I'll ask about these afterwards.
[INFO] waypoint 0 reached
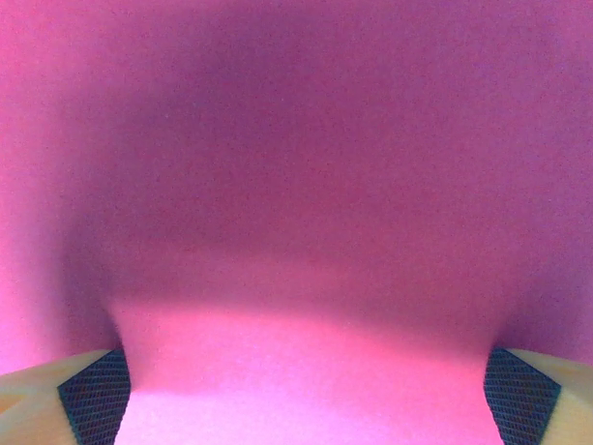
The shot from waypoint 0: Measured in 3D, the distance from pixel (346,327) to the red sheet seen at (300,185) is 3.6 cm.
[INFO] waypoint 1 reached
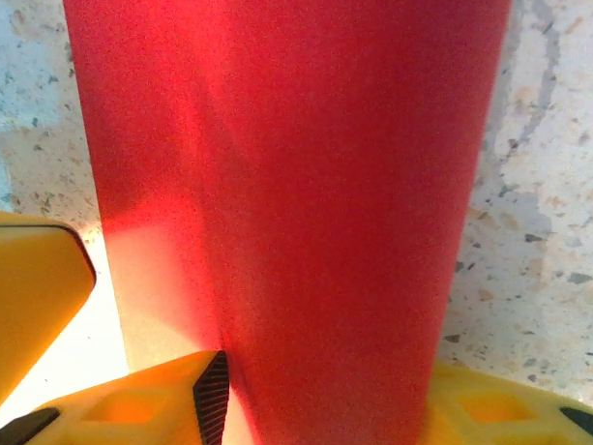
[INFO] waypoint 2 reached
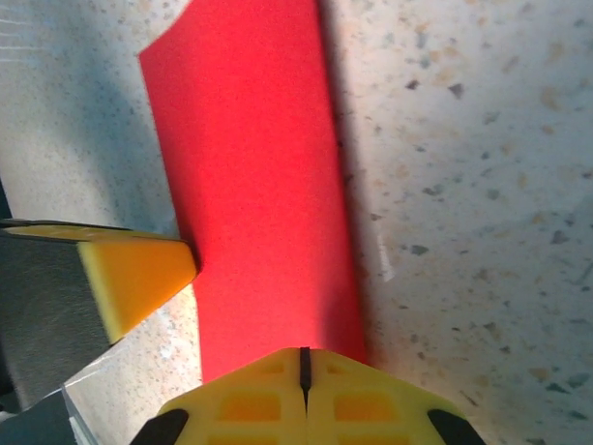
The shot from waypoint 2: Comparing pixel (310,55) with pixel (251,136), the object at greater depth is pixel (251,136).
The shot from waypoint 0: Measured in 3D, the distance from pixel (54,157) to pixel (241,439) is 8.2 cm.
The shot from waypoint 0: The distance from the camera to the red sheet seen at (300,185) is 8.1 cm.
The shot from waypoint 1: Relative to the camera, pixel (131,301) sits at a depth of 10.1 cm.
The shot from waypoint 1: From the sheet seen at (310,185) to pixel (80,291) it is 5.0 cm.
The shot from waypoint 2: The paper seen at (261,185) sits 10.8 cm from the camera.
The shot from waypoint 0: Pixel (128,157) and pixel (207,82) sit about 2.3 cm from each other.
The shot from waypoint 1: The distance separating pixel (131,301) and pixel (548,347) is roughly 9.9 cm.
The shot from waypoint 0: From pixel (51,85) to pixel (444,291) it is 9.4 cm.
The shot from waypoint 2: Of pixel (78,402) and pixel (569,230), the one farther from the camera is pixel (78,402).
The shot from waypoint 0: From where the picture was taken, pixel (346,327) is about 9.0 cm away.
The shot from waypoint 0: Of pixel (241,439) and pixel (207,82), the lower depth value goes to pixel (207,82).
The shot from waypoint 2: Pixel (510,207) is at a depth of 6.3 cm.
